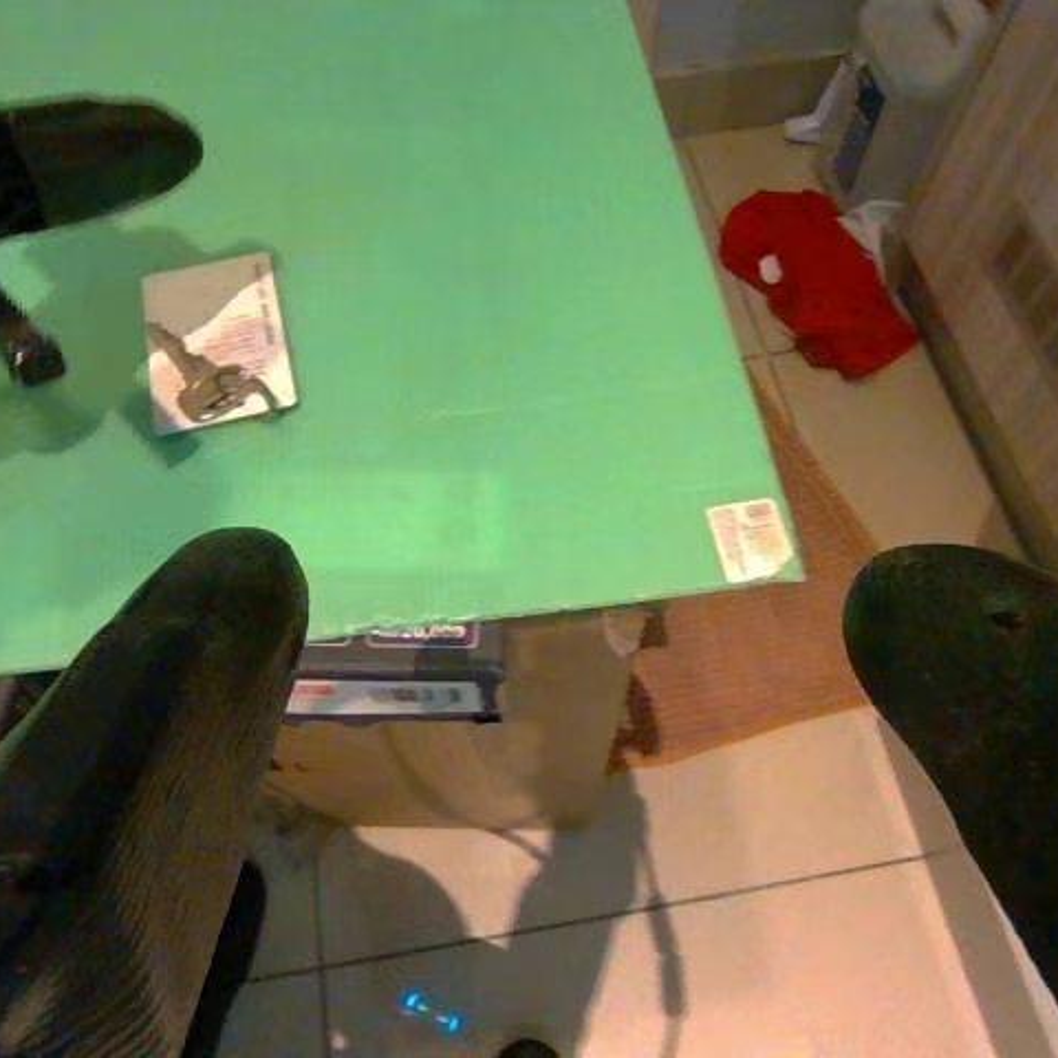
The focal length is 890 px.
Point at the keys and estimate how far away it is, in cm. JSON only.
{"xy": [208, 380], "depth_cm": 32.3}
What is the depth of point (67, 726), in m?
0.064
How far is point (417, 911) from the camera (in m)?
0.777
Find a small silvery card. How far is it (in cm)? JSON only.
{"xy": [223, 336], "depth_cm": 33.3}
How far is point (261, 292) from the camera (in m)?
0.345
